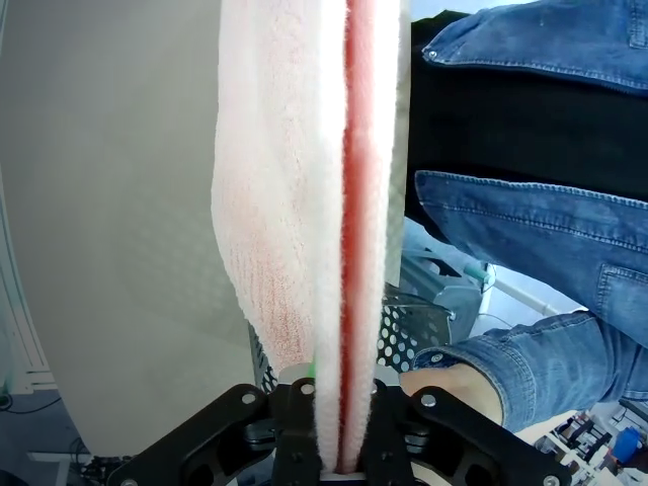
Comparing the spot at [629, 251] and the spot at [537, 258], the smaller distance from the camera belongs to the spot at [629, 251].
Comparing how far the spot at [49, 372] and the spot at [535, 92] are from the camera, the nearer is the spot at [535, 92].
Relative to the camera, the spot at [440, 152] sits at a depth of 485mm.
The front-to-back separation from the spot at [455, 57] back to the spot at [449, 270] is 1151mm.
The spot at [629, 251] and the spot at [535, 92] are 196mm apart.
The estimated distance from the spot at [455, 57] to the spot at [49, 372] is 901mm.
